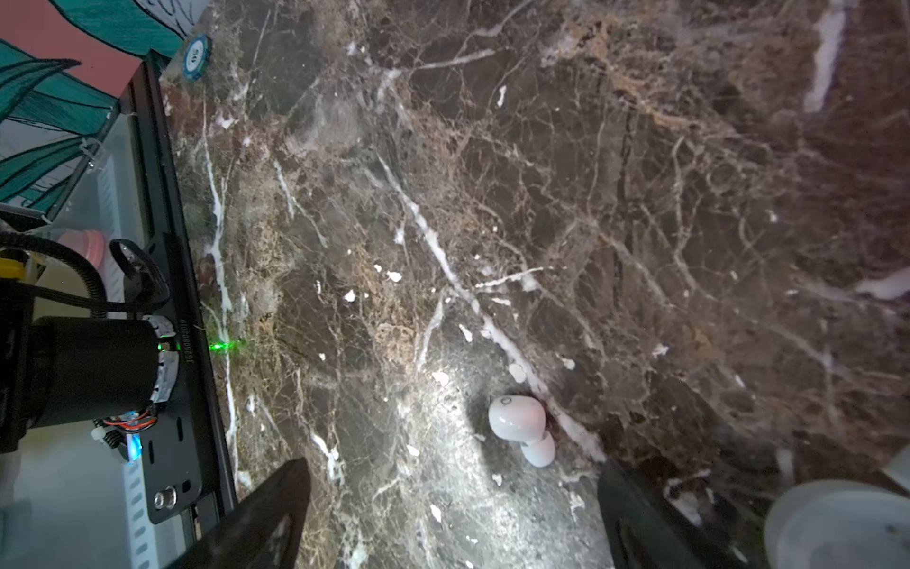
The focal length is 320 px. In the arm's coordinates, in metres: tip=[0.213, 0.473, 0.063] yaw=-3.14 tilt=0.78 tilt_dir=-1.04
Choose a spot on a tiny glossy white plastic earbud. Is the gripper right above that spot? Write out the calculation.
Tiny glossy white plastic earbud: pixel (516, 411)
Where the gripper would land: (495, 442)
Gap right in the image ~ 0.012 m
Gap up in the image ~ 0.013 m
Image right, in the arm's axes = (cos(yaw), sin(yaw)) = (cos(-3.14), sin(-3.14)) = (-1.000, -0.002)
Image up, in the arm's axes = (-sin(yaw), cos(yaw)) = (0.002, -1.000)
Move = gap right * image right + gap up * image up = 0.012 * (-1.000, -0.002) + 0.013 * (0.002, -1.000) = (-0.012, -0.013) m
Target = tip + move = (0.213, 0.473) + (-0.012, -0.013) = (0.201, 0.460) m
Length of the move = sqrt((-0.012)**2 + (-0.013)**2) = 0.018 m
Lined up (within 0.02 m)? 0.018 < 0.02, so yes
